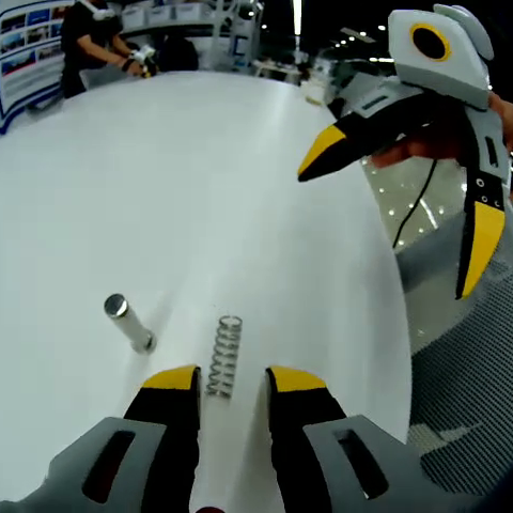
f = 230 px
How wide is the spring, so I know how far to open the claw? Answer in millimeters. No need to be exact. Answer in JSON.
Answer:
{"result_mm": 16}
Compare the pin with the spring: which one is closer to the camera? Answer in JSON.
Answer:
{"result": "pin"}
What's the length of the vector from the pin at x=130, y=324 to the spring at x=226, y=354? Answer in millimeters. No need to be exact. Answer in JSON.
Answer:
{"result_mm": 66}
